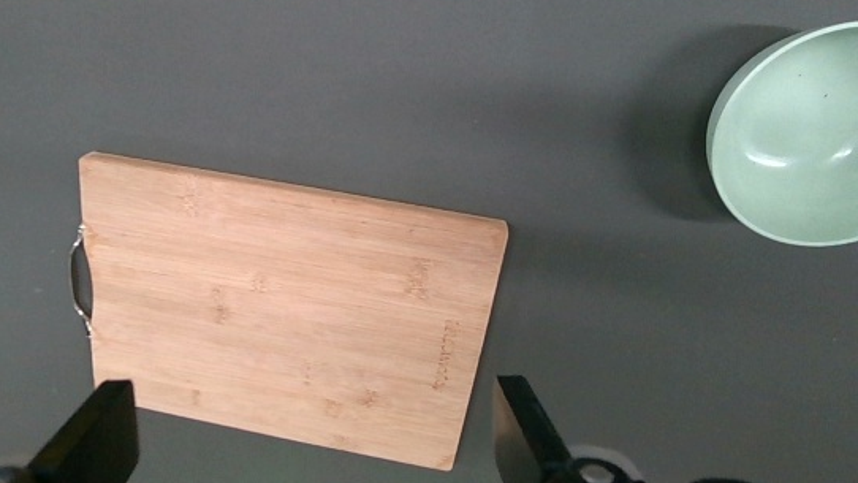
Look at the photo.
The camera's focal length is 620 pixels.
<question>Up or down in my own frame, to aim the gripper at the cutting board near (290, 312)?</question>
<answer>down</answer>
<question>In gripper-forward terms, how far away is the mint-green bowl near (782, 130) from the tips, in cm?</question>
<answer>23.6 cm</answer>
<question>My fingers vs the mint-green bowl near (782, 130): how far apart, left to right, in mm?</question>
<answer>right 285 mm</answer>
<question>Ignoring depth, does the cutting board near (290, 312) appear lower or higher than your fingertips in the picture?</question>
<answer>higher</answer>
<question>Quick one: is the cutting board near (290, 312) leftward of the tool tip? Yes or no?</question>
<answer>yes</answer>
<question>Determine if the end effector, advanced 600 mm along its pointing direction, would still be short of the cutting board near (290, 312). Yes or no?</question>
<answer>no</answer>
